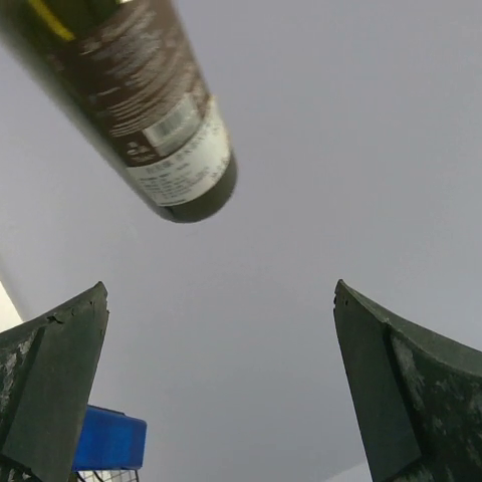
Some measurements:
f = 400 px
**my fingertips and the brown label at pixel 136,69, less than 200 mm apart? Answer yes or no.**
Yes.

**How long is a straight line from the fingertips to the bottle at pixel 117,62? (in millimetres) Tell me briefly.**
Close to 105 mm.

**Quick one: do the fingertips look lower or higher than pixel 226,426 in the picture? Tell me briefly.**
In the picture, the fingertips appear higher than pixel 226,426.

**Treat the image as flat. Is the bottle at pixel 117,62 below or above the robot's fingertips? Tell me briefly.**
In the image, the bottle at pixel 117,62 is above the robot's fingertips.

